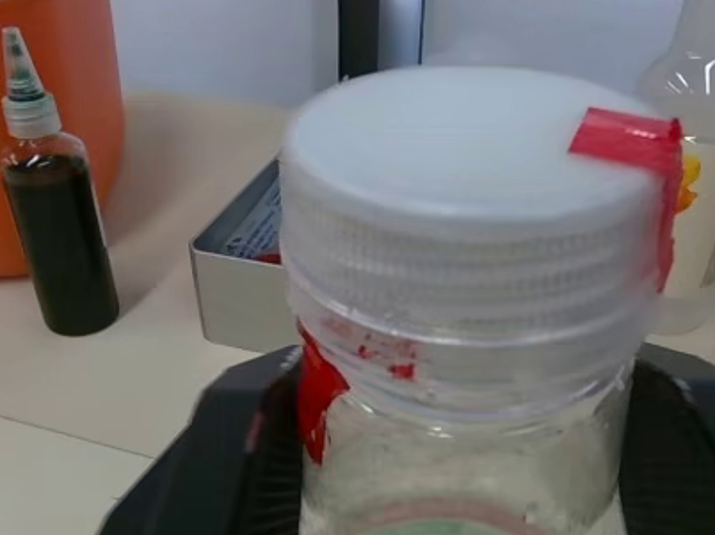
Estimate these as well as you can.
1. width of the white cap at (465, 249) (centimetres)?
around 3.8 cm
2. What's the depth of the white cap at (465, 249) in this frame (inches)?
around 2.4 in
